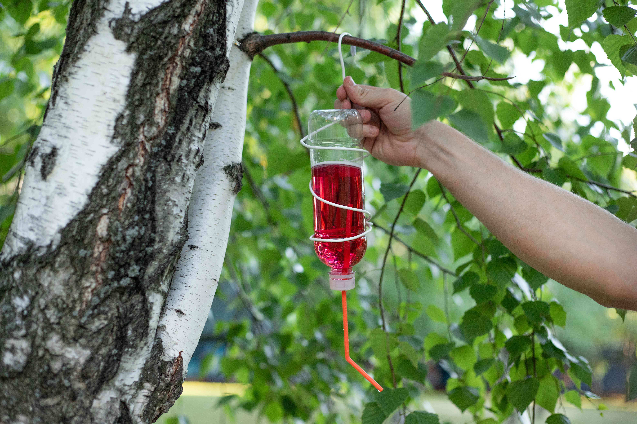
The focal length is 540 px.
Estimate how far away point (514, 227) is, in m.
0.613
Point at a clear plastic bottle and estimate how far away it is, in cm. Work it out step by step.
Pixel: (338, 191)
Edges: (334, 110), (342, 289)
Span in the image = sqrt((342 - 334)^2 + (289 - 110)^2) = 179 px
Real span: about 21.7 cm
Depth = focal length * real span / span in the image = 540 * 21.7 / 179 = 65.5 cm
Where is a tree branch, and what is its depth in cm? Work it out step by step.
Pixel: (269, 40)
Edges: (239, 40), (415, 59)
Span in the image = sqrt((415 - 239)^2 + (59 - 40)^2) = 177 px
Real span: about 21.3 cm
Depth = focal length * real span / span in the image = 540 * 21.3 / 177 = 65.0 cm
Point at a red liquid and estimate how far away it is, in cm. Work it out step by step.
Pixel: (339, 218)
Edges: (335, 163), (341, 269)
Span in the image = sqrt((341 - 335)^2 + (269 - 163)^2) = 106 px
Real span: about 12.6 cm
Depth = focal length * real span / span in the image = 540 * 12.6 / 106 = 64.2 cm
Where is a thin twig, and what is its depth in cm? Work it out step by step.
Pixel: (382, 274)
Edges: (393, 387), (418, 170)
Span in the image = sqrt((418 - 393)^2 + (387 - 170)^2) = 218 px
Real span: about 29.7 cm
Depth = focal length * real span / span in the image = 540 * 29.7 / 218 = 73.6 cm
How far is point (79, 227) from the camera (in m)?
0.448
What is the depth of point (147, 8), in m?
0.464
